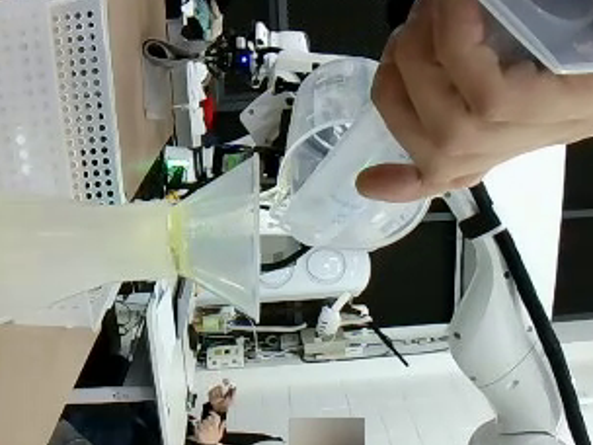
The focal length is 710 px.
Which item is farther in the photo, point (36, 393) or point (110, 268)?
point (36, 393)

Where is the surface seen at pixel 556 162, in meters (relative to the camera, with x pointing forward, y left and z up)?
(4.479, -1.723, 0.420)

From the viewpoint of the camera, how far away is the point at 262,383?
474.9 centimetres

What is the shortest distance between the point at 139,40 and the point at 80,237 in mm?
1740

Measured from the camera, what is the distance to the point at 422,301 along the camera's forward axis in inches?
200.59

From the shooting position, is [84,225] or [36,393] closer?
[84,225]

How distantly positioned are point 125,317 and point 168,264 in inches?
82.62

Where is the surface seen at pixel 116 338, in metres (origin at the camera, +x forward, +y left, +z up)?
(2.577, 0.681, -0.430)

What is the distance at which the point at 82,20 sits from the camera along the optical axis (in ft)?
2.233

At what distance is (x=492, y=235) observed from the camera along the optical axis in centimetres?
77.3

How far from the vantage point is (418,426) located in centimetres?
427.7

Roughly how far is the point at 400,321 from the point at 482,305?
444.5 centimetres

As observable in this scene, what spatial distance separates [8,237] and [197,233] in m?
0.108

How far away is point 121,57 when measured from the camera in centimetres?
174.5

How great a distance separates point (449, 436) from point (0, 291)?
4.157 metres

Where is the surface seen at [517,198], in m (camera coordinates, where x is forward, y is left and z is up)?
(4.524, -1.460, 0.179)

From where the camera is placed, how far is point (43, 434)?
1.993 ft

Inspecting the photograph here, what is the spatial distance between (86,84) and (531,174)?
4.182 metres

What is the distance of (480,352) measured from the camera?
0.796m

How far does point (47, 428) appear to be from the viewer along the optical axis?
62.4cm
